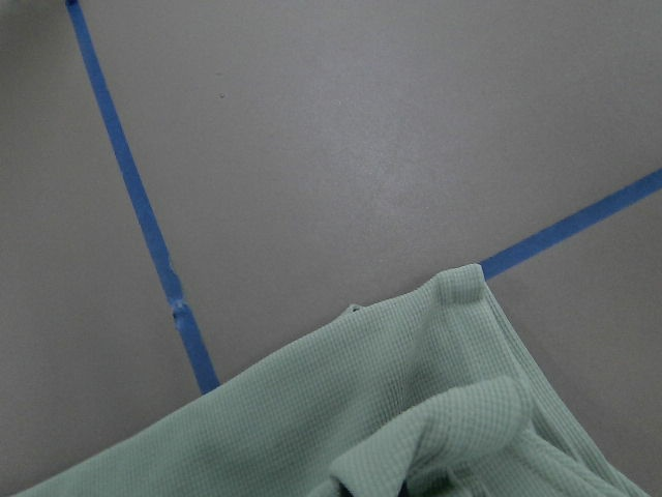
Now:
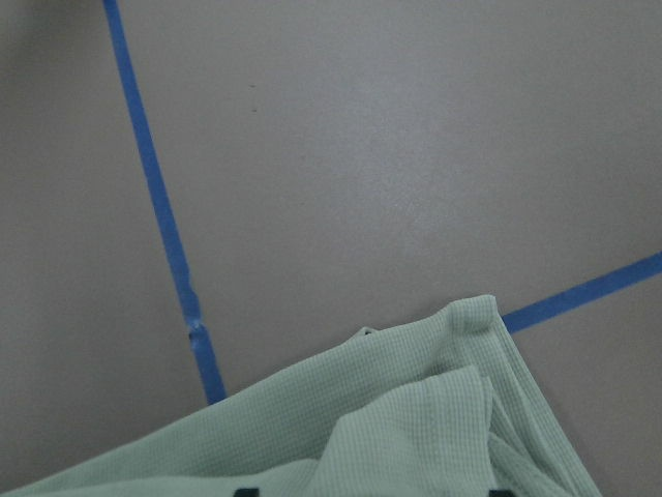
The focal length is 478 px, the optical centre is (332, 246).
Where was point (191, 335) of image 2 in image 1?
[175, 315]
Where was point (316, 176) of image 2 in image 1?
[285, 152]
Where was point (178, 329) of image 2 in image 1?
[162, 311]
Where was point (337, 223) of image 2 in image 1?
[310, 193]
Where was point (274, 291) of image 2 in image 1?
[253, 264]
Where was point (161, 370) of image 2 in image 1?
[149, 350]
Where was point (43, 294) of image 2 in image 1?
[28, 291]
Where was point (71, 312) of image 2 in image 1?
[56, 305]
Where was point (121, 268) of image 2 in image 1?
[102, 258]
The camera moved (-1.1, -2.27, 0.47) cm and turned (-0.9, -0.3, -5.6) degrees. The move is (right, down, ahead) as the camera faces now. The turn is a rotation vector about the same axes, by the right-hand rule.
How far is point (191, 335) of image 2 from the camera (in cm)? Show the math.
Same point in image 1: (175, 315)
Lens distortion: small
With the camera's turn undone = (175, 315) rotated by (0.9, 0.3, 5.6) degrees = (172, 292)
Disparity in y = 292 - 335 = -43 px
Pixels from centre = 292 - 246 = 46 px
Depth = (focal length * move down - pixels from centre * move ahead) / disparity = (478 * (-2.27) - 46 * 0.47) / (-43) = (-1085.06 - 21.62) / (-43) = -1106.68 / (-43) = 25.7 cm
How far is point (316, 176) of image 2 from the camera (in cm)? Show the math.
Same point in image 1: (285, 152)
Lens distortion: small
With the camera's turn undone = (285, 152) rotated by (0.9, 0.3, 5.6) degrees = (297, 140)
Disparity in y = 140 - 176 = -36 px
Pixels from centre = 140 - 246 = -106 px
Depth = (focal length * move down - pixels from centre * move ahead) / disparity = (478 * (-2.27) - (-106) * 0.47) / (-36) = (-1085.06 - (-49.82)) / (-36) = -1035.24 / (-36) = 28.8 cm
